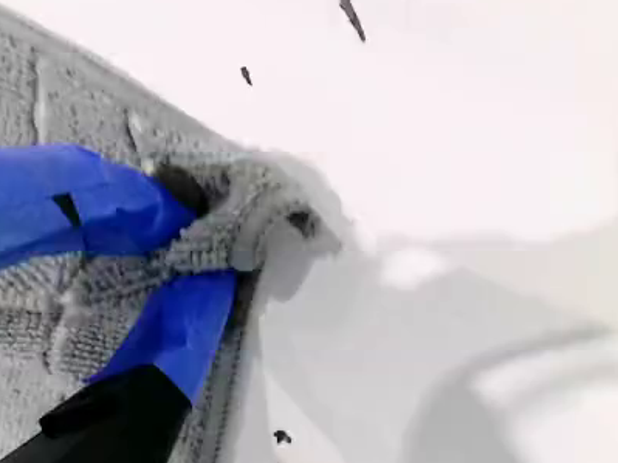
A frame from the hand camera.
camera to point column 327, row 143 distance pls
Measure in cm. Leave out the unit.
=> 13.0
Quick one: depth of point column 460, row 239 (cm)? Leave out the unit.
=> 12.9
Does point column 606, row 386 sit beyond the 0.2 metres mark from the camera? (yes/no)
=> no
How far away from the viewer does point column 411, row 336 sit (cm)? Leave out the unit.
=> 14.0
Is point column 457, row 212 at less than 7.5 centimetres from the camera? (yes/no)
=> no
